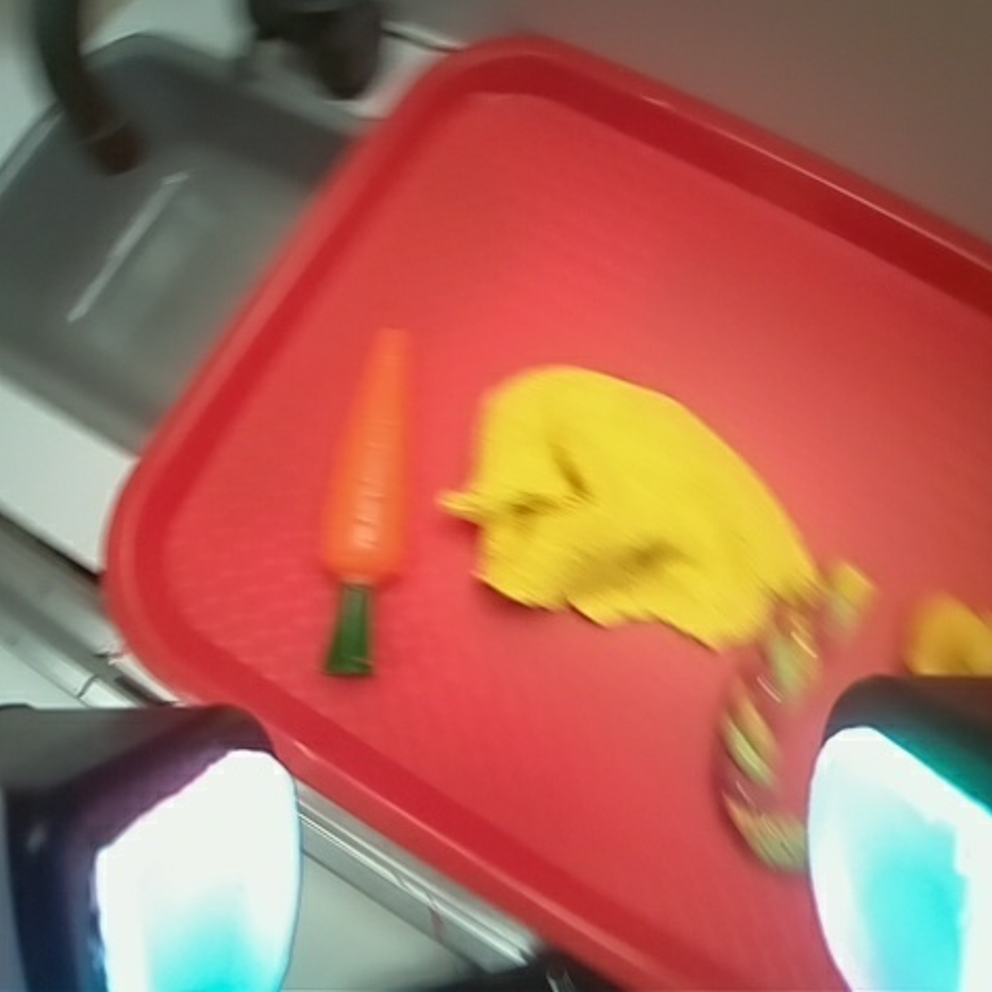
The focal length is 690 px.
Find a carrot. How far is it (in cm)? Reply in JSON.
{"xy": [365, 499], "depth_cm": 24.0}
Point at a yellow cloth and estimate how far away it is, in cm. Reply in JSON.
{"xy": [616, 511], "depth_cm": 23.5}
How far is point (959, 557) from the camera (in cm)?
24.7
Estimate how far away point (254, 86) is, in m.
0.298
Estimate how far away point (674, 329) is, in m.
0.266
